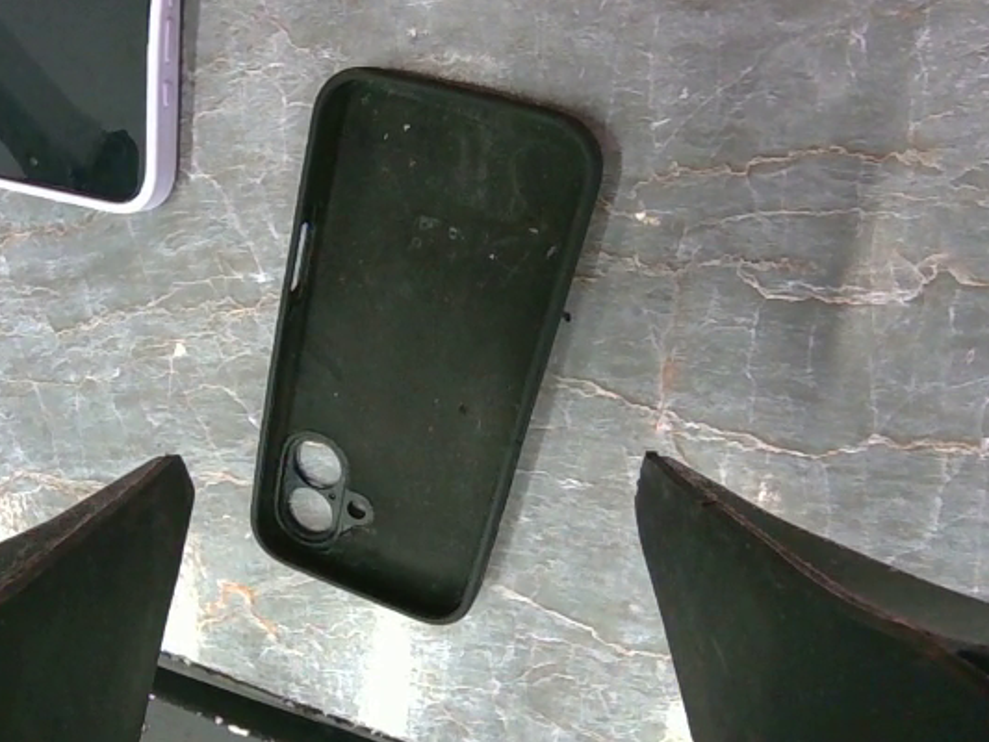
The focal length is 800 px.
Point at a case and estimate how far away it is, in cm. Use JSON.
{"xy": [425, 344], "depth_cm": 22.4}
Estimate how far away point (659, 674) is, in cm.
23.4
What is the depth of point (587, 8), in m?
0.187
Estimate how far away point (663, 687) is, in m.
0.234
